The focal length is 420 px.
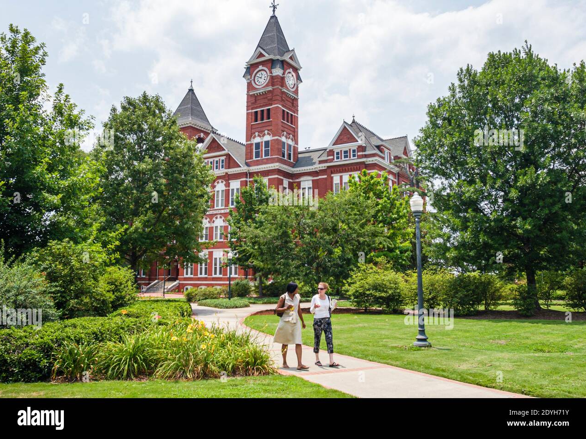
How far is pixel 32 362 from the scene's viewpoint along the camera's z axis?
25.5ft

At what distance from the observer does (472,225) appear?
20871 mm

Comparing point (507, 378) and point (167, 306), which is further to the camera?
point (167, 306)

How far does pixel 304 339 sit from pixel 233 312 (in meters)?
13.1

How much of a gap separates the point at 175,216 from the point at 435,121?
55.2 ft

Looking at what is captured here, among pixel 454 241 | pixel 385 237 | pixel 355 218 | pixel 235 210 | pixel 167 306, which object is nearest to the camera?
pixel 167 306

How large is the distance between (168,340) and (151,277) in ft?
152

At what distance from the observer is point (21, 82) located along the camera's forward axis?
53.8ft

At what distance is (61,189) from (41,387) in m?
10.1

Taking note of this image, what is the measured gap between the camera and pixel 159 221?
26.9 m

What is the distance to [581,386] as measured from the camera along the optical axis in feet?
24.6

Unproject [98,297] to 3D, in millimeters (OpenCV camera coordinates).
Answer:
(-6300, 2539, 13769)

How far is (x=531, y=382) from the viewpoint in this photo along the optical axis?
770 centimetres

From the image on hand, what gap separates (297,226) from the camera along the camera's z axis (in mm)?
26516

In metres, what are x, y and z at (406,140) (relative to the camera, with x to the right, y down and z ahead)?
(13.61, -9.51, 50.96)

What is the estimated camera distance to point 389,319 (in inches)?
763

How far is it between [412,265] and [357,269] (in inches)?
677

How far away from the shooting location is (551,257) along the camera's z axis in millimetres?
21228

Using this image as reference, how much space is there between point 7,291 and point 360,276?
1738 centimetres

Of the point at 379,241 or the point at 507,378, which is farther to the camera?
the point at 379,241

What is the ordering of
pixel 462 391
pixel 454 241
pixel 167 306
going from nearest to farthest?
pixel 462 391, pixel 167 306, pixel 454 241

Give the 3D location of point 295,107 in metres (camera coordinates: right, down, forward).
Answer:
(0.28, -13.67, 51.91)

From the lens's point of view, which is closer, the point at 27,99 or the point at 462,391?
the point at 462,391
